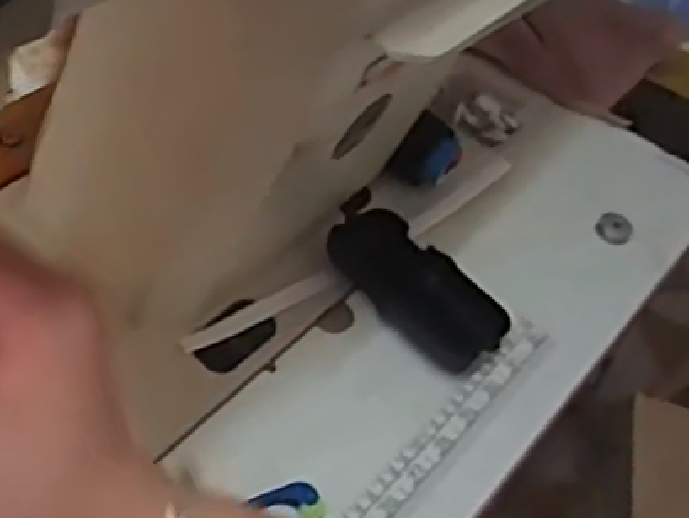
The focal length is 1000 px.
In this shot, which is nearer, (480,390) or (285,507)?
(285,507)

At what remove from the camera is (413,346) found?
58.2cm

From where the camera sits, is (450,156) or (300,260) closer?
(300,260)

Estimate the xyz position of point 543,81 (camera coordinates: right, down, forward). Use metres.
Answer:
(0.162, -0.147, 0.855)

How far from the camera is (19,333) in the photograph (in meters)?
0.292

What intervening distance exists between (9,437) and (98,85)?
0.694 feet

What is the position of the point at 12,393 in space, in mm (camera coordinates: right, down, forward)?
(-99, 41, 294)

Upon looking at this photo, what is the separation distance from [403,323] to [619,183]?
207 mm

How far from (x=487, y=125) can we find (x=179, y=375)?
321 mm

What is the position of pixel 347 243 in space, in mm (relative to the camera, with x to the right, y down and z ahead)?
(1, -9, 596)

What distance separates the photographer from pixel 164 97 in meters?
0.442

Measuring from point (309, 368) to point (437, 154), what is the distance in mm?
167

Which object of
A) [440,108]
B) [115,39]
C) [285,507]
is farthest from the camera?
[440,108]

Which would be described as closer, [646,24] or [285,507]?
[285,507]

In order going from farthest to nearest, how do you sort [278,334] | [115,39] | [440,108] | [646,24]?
[646,24] > [440,108] > [278,334] > [115,39]

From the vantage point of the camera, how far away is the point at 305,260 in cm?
60.0

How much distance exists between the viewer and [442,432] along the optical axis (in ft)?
1.826

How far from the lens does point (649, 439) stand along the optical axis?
0.913 meters

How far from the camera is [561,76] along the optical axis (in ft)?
2.739

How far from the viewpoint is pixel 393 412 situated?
0.581 meters

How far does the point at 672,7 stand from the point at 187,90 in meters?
0.599

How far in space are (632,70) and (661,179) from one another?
18.4 cm

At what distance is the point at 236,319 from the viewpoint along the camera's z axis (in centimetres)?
56.9
